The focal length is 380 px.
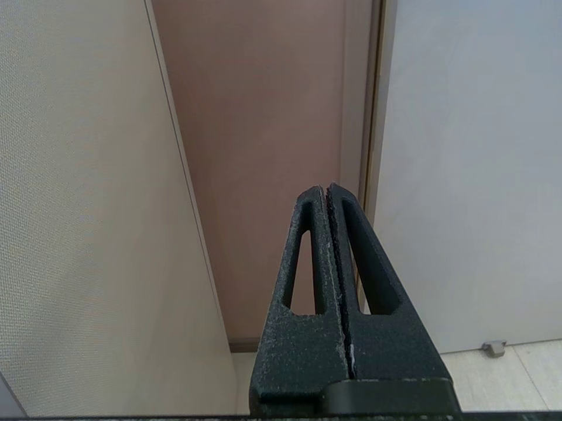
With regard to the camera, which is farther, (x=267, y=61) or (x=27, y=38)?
(x=267, y=61)

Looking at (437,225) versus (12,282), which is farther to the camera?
(437,225)

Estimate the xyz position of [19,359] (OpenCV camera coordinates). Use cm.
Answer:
(-13.2, 7.6, 19.2)

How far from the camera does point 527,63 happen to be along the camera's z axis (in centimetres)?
49.4

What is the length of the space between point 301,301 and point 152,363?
524 millimetres

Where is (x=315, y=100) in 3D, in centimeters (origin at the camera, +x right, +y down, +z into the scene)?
(5.5, -17.7, 60.9)

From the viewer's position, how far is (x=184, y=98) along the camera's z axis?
609mm

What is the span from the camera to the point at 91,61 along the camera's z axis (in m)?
0.292

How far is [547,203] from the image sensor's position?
627mm

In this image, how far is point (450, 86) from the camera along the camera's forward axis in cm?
51.3

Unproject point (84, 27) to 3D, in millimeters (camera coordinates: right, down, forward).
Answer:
(-146, -136, 286)

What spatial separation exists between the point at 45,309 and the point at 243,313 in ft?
2.333

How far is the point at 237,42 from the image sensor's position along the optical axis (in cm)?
56.1

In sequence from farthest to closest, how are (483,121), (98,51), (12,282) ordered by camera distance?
(483,121) → (98,51) → (12,282)

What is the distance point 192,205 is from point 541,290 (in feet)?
2.332

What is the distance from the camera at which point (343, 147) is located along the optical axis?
63.9 centimetres

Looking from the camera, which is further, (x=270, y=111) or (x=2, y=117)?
(x=270, y=111)

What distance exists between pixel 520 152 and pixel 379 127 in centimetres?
22.5

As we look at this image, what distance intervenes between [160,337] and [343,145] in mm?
412

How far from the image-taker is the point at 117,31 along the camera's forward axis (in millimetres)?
347

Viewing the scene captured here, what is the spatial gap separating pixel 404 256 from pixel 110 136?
545mm

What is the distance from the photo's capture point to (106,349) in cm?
28.2

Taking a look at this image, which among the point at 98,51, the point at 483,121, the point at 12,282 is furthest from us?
the point at 483,121
